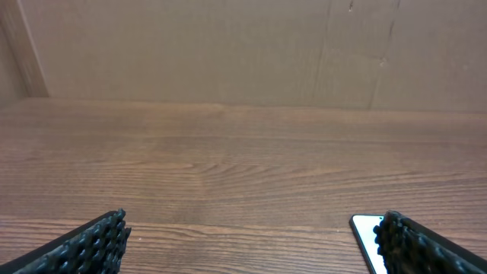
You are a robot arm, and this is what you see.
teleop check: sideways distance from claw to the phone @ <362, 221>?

5.8 in to the right

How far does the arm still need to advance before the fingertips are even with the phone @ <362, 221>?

6.1 in

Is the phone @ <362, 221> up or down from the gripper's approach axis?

down

